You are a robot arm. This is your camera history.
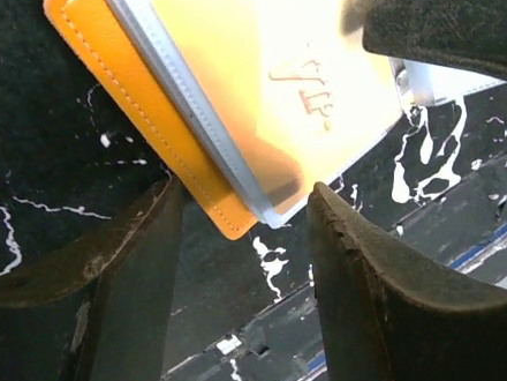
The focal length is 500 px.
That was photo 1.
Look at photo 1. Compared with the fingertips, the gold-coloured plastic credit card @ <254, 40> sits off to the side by 0.004 m to the right.
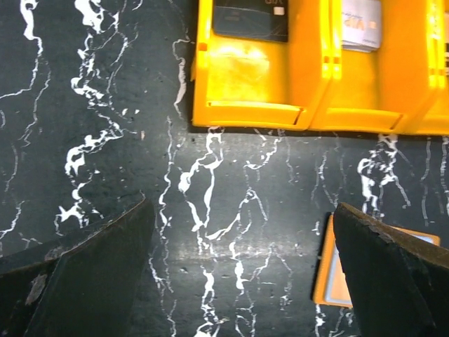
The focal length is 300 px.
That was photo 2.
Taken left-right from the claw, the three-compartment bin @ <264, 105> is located 0.019 m to the right.
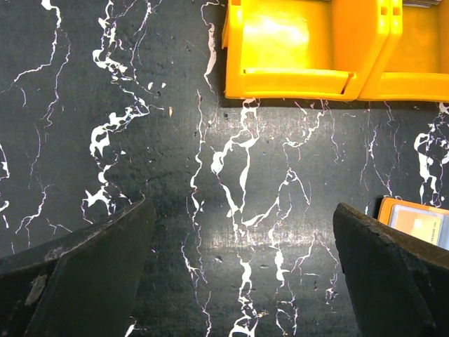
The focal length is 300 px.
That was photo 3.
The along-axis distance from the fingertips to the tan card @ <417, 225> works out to 0.074 m.
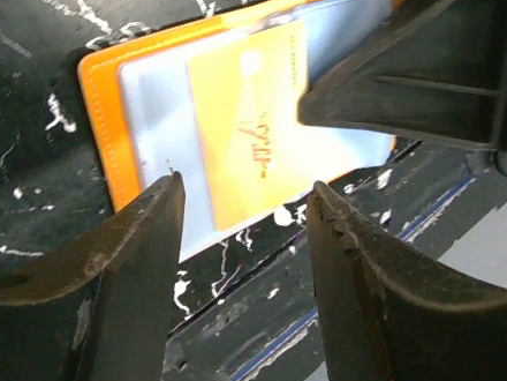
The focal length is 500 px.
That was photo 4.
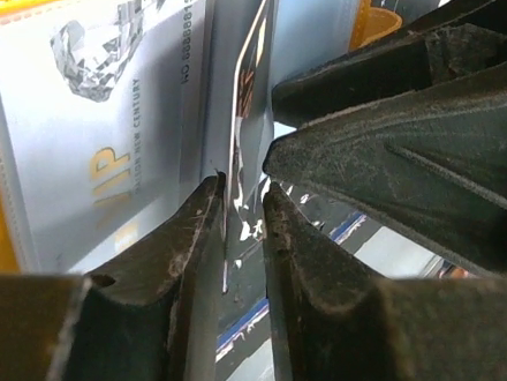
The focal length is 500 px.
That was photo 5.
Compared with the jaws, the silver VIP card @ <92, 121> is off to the left.
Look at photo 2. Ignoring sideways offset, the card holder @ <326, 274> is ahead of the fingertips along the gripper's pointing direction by 0.049 m.
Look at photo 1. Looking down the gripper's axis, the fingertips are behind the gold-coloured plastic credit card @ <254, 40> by 0.011 m.
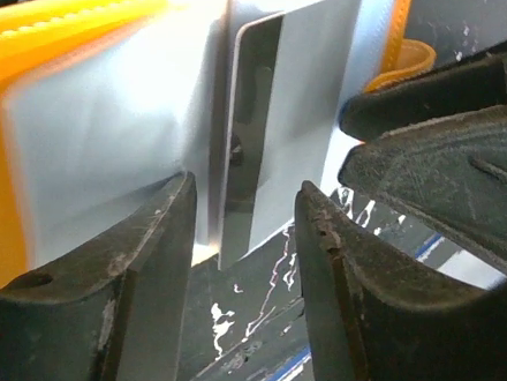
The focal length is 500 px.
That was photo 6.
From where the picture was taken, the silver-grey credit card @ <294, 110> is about 0.153 m away.
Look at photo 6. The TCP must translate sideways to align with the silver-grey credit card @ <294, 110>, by 0.016 m to the right.
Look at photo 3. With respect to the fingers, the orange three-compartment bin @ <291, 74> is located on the right.
